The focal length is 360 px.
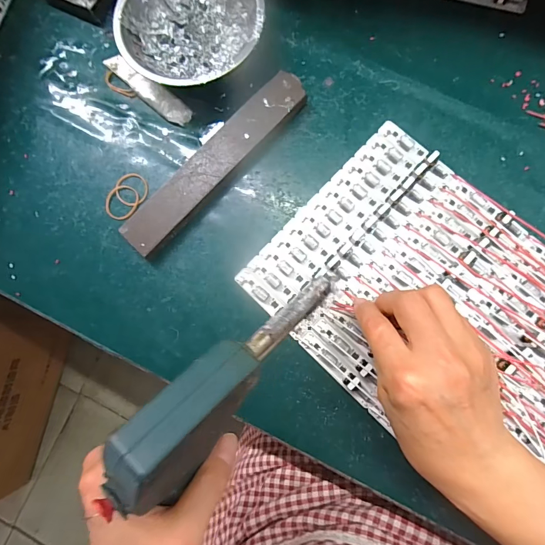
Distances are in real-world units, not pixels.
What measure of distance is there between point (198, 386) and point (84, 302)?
0.20 m

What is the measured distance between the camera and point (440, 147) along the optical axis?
30.3 cm

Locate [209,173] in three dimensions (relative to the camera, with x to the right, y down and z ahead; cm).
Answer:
(-5.4, -8.5, 30.4)

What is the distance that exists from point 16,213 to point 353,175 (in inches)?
12.23

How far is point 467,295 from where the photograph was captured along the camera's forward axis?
28.6cm

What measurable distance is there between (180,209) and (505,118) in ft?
0.94

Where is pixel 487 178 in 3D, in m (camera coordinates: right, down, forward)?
(0.180, -0.078, 0.297)

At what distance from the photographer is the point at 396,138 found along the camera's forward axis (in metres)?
0.30

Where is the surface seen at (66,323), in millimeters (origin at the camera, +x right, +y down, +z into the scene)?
(-184, 46, 316)

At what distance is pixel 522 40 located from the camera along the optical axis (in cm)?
30.7

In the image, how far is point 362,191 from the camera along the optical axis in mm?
298

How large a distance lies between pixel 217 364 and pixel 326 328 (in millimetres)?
129

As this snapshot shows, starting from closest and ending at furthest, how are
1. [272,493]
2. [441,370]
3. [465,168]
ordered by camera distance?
[441,370], [465,168], [272,493]

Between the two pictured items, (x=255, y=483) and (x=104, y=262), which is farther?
(x=255, y=483)

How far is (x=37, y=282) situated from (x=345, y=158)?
299mm

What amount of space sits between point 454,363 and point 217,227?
0.686 ft

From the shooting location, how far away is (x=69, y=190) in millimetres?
330

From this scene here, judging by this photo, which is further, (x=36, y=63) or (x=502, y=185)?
(x=36, y=63)

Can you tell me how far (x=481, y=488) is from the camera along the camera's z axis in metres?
0.20

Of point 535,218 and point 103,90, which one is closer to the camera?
point 535,218

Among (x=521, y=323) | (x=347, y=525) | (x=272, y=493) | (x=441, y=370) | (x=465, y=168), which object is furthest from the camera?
(x=272, y=493)

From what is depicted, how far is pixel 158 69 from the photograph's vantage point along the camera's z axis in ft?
1.06

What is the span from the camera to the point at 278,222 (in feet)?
1.01
